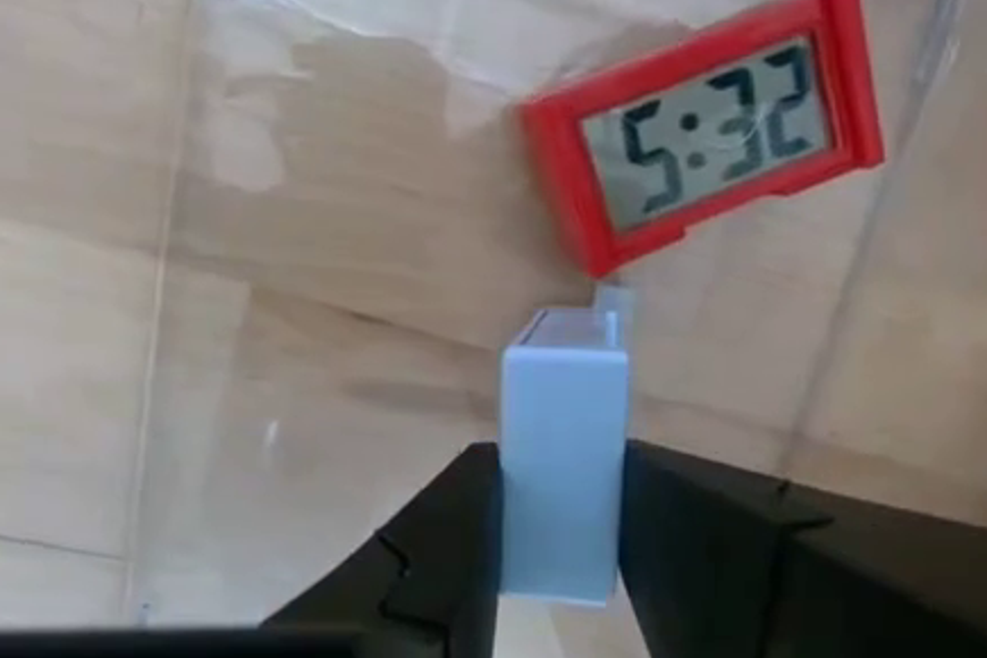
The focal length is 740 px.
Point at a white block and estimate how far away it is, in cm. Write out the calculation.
Location: (566, 364)
Edges: (499, 452), (622, 457)
Span in pixels = √((622 − 499)² + (457 − 452)²) = 123 px
Actual span ≈ 1.6 cm
Depth = focal length × actual span / span in pixels = 740 × 1.6 / 123 = 9.6 cm
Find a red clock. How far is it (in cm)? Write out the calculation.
Location: (731, 119)
Edges: (549, 194), (867, 66)
Span in pixels = √((867 − 549)² + (194 − 66)²) = 343 px
Actual span ≈ 6.3 cm
Depth = focal length × actual span / span in pixels = 740 × 6.3 / 343 = 13.6 cm
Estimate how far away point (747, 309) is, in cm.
16.6
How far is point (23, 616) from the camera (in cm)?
16.0
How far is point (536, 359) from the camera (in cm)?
9.5
